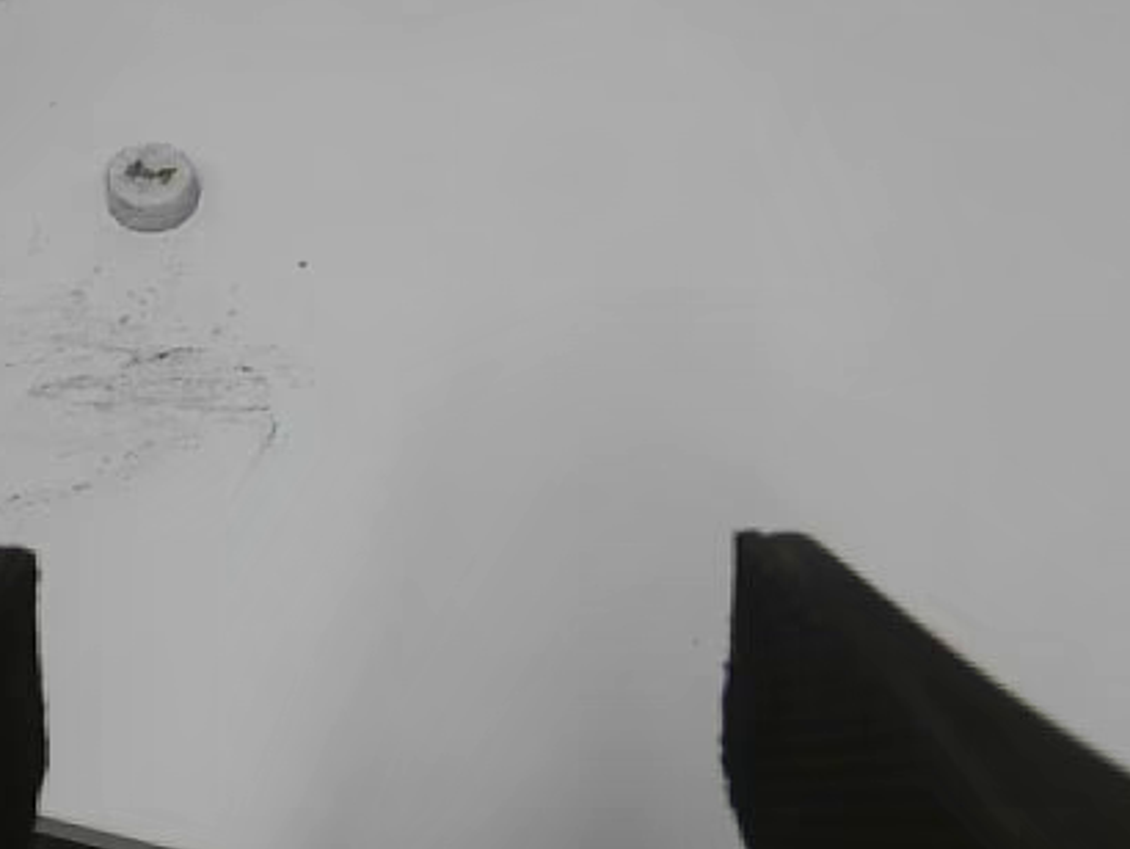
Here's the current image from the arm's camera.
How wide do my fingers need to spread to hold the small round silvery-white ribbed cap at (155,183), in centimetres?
2.9
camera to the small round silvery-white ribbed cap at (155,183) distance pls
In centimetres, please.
44.6
